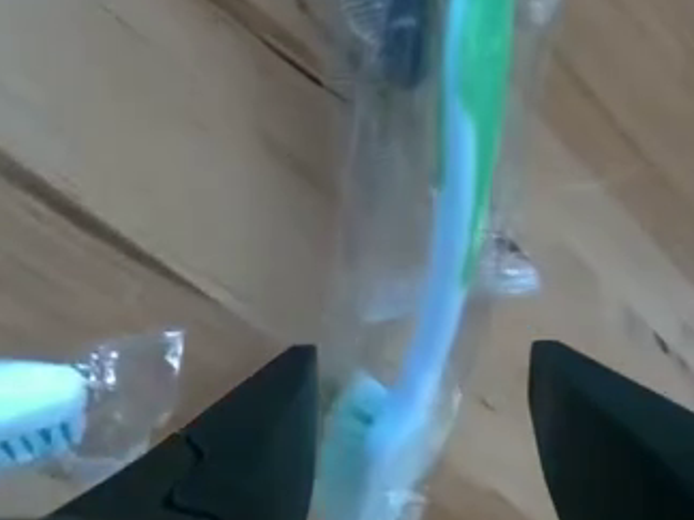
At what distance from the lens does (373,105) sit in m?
0.097

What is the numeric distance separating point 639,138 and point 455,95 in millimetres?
36

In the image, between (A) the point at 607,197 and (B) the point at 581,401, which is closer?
(B) the point at 581,401

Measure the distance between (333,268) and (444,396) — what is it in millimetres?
31

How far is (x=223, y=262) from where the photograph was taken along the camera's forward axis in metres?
0.105

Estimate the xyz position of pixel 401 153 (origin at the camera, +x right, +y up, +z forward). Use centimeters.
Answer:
(0.8, 1.6, 10.0)

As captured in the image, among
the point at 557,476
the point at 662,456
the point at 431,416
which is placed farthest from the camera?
the point at 431,416

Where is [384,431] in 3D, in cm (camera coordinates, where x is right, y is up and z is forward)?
(0.6, -2.7, 11.2)

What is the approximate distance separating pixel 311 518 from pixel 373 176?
65 mm

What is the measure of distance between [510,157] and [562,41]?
1.8 cm

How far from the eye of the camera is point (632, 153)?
0.354ft

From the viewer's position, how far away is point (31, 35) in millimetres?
90

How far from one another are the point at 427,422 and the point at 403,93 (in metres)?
0.055

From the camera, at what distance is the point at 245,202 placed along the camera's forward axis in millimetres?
102

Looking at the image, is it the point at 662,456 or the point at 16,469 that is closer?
the point at 662,456

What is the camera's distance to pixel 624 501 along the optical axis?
0.074 meters

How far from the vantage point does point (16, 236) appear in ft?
0.328

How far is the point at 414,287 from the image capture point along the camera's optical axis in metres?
0.108

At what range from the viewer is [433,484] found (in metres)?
0.128

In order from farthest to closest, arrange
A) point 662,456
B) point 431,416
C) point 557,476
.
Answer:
point 431,416, point 557,476, point 662,456

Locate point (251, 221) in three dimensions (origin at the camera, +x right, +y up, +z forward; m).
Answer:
(-0.014, 0.006, 0.103)

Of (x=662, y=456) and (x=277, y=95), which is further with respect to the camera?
(x=277, y=95)
